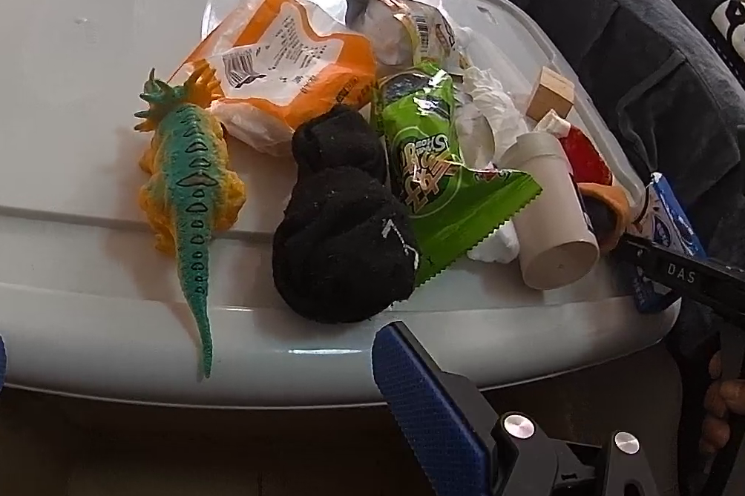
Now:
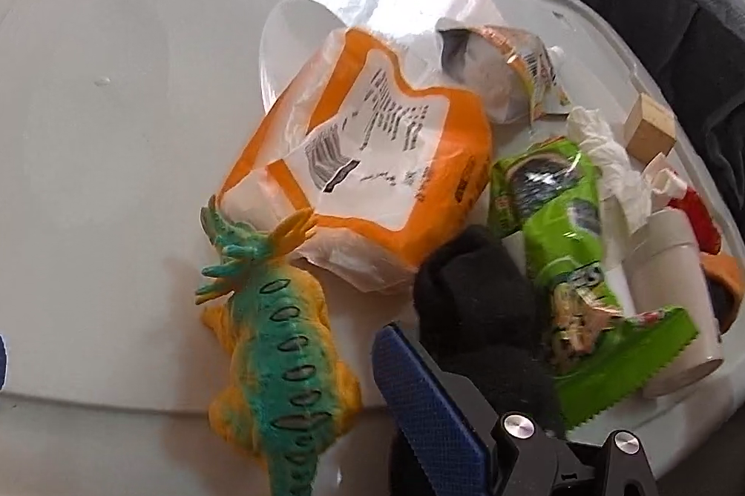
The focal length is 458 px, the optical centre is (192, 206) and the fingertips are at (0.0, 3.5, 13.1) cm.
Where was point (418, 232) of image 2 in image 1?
[299, 109]
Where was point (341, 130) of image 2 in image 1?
[255, 55]
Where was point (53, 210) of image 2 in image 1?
[37, 96]
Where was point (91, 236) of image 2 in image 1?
[64, 111]
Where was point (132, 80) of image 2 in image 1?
[104, 20]
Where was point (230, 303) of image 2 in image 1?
[157, 131]
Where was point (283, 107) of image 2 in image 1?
[213, 37]
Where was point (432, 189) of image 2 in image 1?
[315, 88]
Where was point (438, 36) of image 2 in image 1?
[344, 0]
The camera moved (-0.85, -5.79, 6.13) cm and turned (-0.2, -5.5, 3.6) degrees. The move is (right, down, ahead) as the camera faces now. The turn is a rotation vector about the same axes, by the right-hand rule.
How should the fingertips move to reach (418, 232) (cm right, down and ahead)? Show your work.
In image 1: (299, 109)
Lens distortion: significant, but it mostly cancels in the depth
Without the rotation = (299, 109) rotated by (0.2, 5.5, -3.6) degrees = (340, 97)
Shift in y = 97 - 232 = -135 px
Pixels from centre = 97 - 206 = -109 px
Depth = (focal length * move down - pixels from centre * move ahead) / shift = (458 * (-5.79) - (-109) * 6.13) / (-135) = (-2651.82 - (-668.17)) / (-135) = -1983.65 / (-135) = 14.7 cm
Right of the camera ~ 7.9 cm
Down from the camera ~ 0.9 cm
From the fingertips = (right, down, depth) - fingertips = (7.9, 0.9, 14.7) - (0.0, 3.5, 13.1) = (7.9, -2.6, 1.6) cm
If I closed now, would that point be between the fingertips? no
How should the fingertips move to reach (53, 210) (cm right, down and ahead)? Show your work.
In image 1: (37, 96)
Lens distortion: too large to triangulate
Depth by eye ~ 18.0 cm
Right of the camera ~ -5.7 cm
Down from the camera ~ 0.2 cm
From the fingertips = (right, down, depth) - fingertips = (-5.7, 0.2, 18.0) - (0.0, 3.5, 13.1) = (-5.7, -3.3, 4.9) cm
If I closed now, would that point be between the fingertips? no
